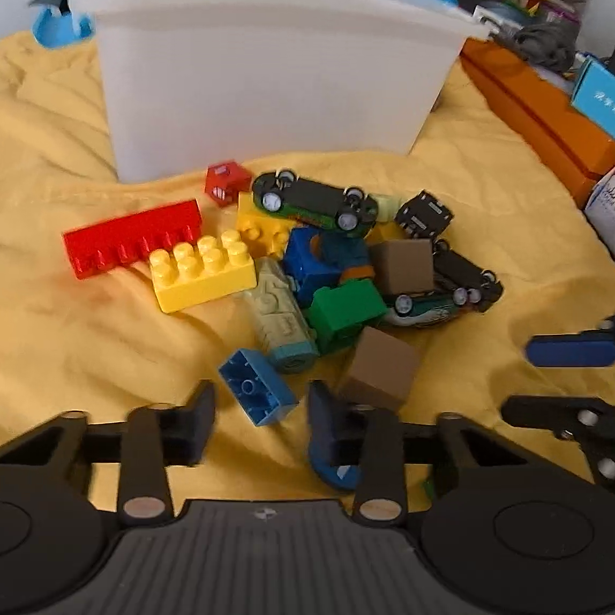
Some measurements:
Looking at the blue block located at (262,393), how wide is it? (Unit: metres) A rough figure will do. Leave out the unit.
0.02
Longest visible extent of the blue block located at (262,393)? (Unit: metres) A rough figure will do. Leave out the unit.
0.03
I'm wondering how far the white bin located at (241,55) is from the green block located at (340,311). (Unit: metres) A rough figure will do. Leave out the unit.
0.14
